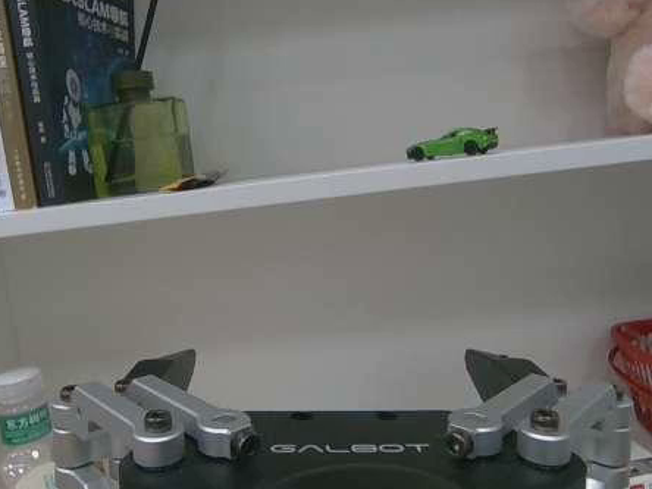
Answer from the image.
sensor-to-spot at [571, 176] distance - 0.704 metres
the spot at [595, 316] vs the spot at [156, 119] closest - The spot at [156, 119]
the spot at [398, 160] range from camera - 0.688 metres
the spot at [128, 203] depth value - 0.441 metres
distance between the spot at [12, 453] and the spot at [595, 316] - 0.657 metres
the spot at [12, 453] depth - 0.487 metres
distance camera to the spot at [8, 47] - 0.466 metres
